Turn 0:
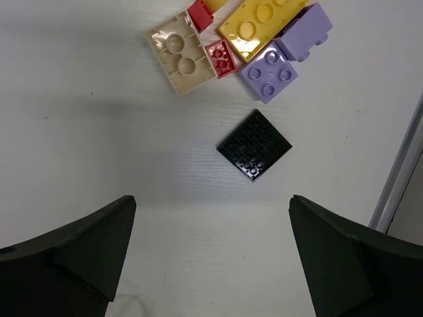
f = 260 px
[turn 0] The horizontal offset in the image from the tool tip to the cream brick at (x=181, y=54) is 0.8 inches to the left.
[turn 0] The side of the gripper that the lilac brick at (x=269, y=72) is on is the right.
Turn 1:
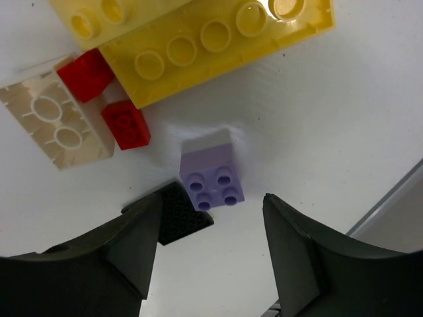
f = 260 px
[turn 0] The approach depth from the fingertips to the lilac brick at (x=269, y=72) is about 3.5 inches.
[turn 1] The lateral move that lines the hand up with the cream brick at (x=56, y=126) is 2.8 inches to the left.
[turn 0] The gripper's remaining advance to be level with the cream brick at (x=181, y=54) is 3.4 inches.
